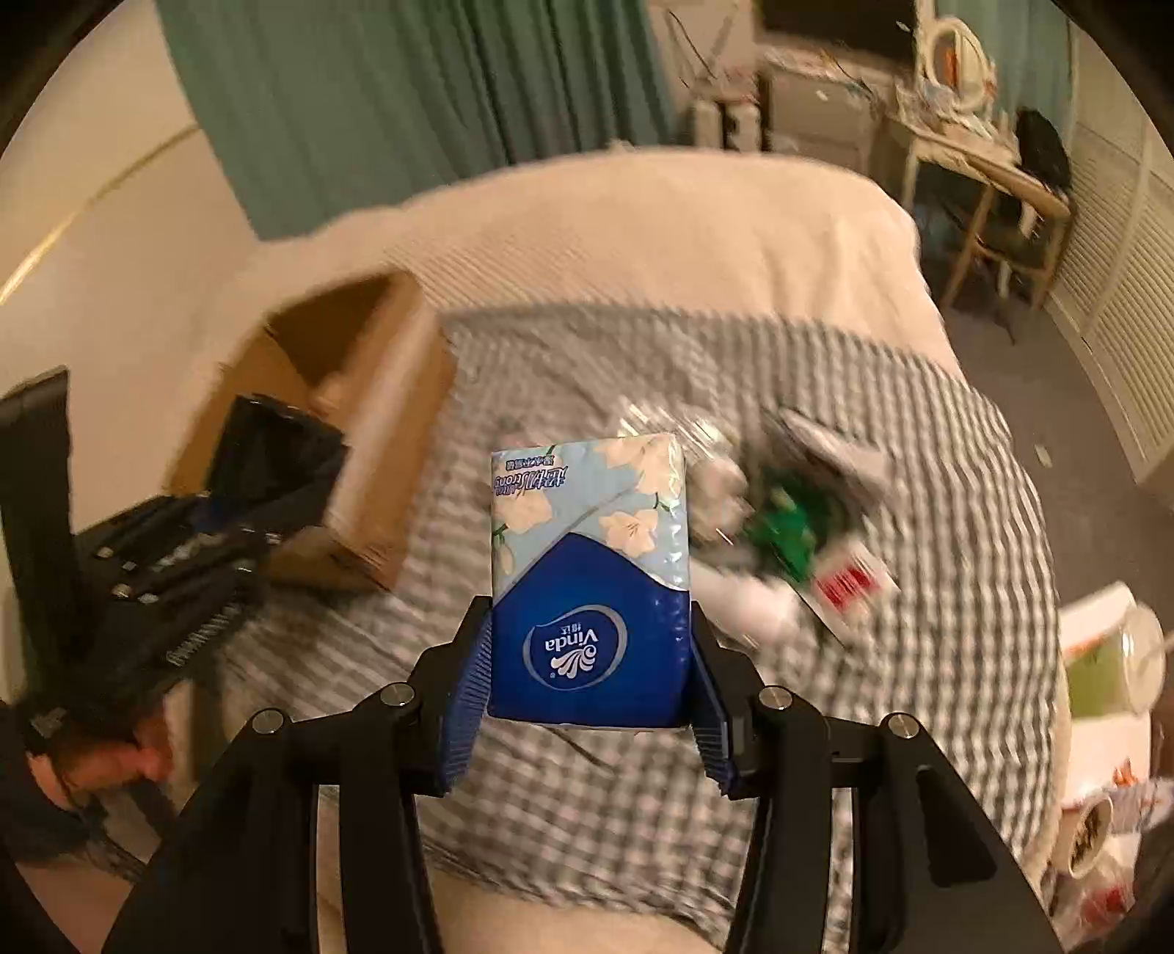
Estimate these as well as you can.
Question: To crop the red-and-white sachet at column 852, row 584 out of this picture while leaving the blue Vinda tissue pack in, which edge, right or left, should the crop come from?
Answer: right

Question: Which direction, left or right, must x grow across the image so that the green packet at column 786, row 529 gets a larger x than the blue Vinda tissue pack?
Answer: right

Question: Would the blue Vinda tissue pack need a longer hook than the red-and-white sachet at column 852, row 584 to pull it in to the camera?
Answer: no

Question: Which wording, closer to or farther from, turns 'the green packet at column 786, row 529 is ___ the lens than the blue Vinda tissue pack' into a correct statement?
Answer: farther from

